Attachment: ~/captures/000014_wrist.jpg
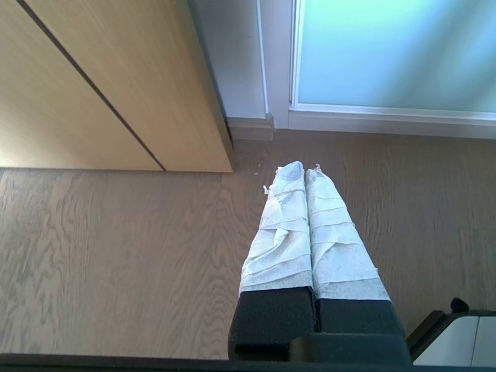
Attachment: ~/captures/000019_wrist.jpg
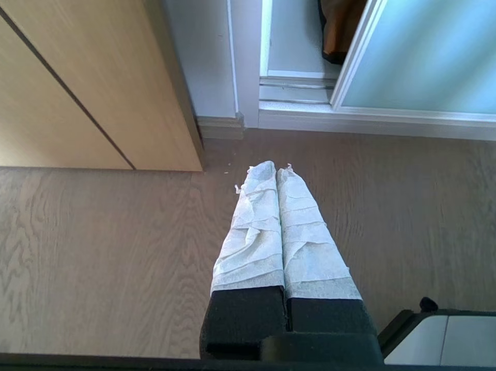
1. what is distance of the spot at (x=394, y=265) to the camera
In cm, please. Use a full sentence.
The camera is separated from the spot at (x=394, y=265) by 72.0 cm.
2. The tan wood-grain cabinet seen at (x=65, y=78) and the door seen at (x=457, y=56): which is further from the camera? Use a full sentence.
Comparing the door seen at (x=457, y=56) and the tan wood-grain cabinet seen at (x=65, y=78), the more distant object is the door.
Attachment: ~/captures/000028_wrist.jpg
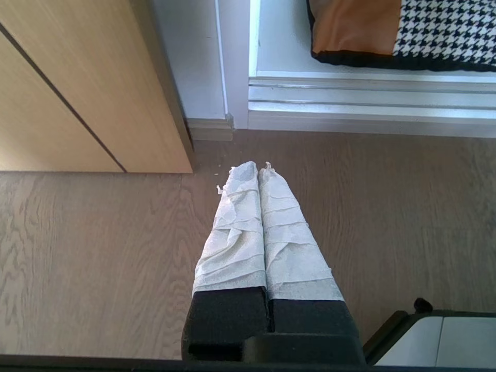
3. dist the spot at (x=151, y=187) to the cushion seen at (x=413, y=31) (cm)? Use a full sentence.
Measured in 3D, the distance from the spot at (x=151, y=187) to the cushion seen at (x=413, y=31) is 64.2 cm.
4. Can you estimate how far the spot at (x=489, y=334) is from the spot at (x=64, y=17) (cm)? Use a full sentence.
As the crow flies, the spot at (x=64, y=17) to the spot at (x=489, y=334) is 62.7 cm.
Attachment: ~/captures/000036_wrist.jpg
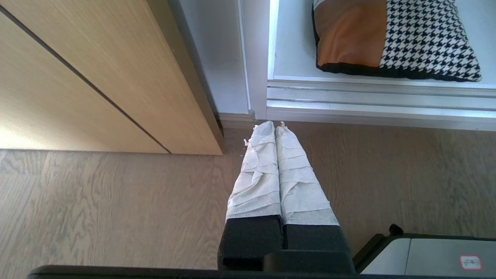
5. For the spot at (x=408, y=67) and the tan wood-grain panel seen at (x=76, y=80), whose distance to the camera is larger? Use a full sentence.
Comparing the spot at (x=408, y=67) with the tan wood-grain panel seen at (x=76, y=80), the object at greater depth is the spot at (x=408, y=67).
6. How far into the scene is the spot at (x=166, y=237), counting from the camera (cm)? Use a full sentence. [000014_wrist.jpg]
The camera is separated from the spot at (x=166, y=237) by 74.5 cm.
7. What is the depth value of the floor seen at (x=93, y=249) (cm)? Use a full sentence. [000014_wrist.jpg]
From the lens, the floor seen at (x=93, y=249) is about 74.8 cm away.
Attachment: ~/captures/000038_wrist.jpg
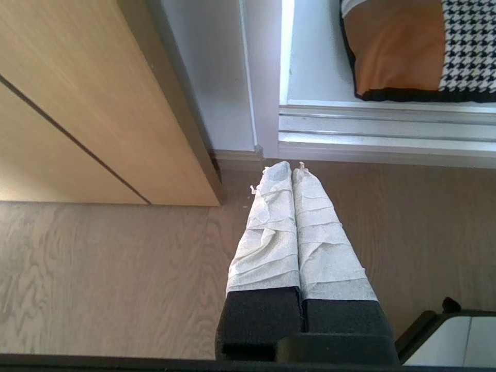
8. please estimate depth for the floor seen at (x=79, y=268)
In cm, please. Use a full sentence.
Seen from the camera, the floor seen at (x=79, y=268) lies at a depth of 72.2 cm.
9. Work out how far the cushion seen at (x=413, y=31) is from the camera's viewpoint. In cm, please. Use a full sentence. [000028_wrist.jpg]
The range from the camera to the cushion seen at (x=413, y=31) is 70.7 cm.
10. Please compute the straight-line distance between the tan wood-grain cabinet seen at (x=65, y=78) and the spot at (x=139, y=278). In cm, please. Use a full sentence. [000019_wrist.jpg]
The actual distance between the tan wood-grain cabinet seen at (x=65, y=78) and the spot at (x=139, y=278) is close to 41.9 cm.
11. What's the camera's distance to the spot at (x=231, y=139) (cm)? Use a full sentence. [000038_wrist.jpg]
The range from the camera to the spot at (x=231, y=139) is 68.3 cm.
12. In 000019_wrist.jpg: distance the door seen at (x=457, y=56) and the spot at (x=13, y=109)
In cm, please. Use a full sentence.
Between the door seen at (x=457, y=56) and the spot at (x=13, y=109), the distance is 74.8 cm.
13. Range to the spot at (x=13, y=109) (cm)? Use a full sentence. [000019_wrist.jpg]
The spot at (x=13, y=109) has a depth from the camera of 53.1 cm.
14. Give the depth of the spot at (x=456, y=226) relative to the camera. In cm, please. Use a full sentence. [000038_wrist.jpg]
In camera coordinates, the spot at (x=456, y=226) has a depth of 72.2 cm.
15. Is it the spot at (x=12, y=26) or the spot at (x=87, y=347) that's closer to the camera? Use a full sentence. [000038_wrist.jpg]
In the depth comparison of the spot at (x=12, y=26) and the spot at (x=87, y=347), the closer one is the spot at (x=12, y=26).
